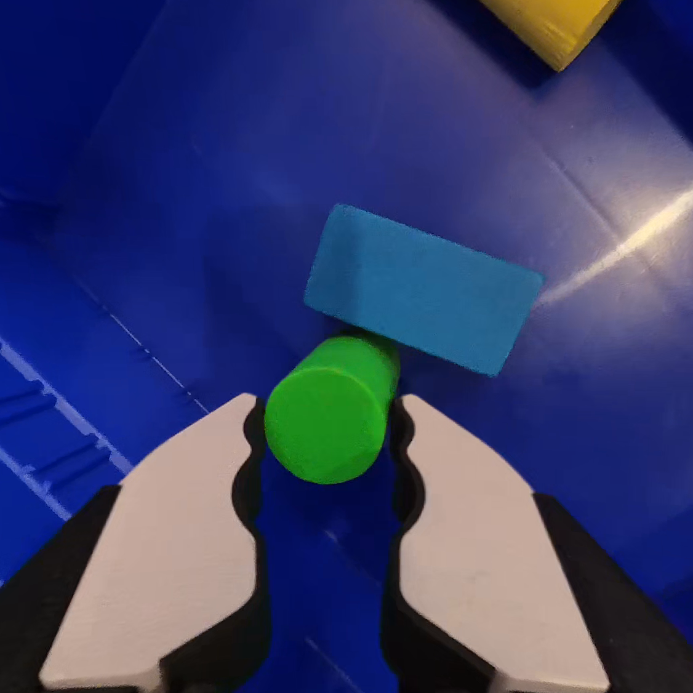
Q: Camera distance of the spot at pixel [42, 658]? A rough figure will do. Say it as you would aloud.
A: fifty-six millimetres
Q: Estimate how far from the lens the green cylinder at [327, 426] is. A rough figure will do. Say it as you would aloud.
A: one hundred twenty millimetres
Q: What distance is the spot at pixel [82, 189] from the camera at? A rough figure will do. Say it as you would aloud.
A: one hundred ninety-three millimetres
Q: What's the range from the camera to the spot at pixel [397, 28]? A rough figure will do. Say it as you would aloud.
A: one hundred sixty-four millimetres
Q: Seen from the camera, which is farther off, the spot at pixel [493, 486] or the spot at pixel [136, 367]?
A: the spot at pixel [136, 367]
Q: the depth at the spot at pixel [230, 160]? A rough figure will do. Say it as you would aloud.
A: one hundred eighty millimetres
